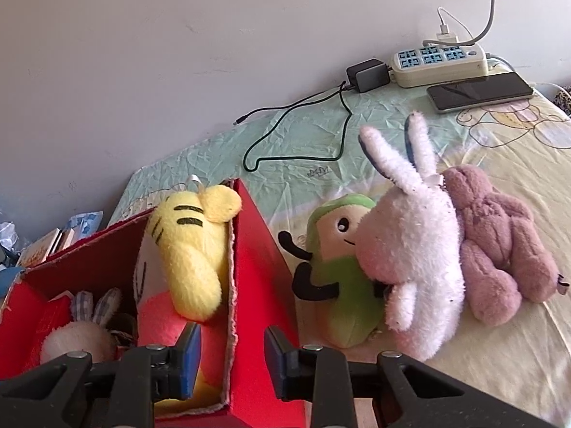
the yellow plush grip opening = 4.6 cm.
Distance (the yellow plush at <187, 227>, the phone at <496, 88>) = 50.3 cm.
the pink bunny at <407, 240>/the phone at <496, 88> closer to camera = The pink bunny.
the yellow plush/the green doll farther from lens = The green doll.
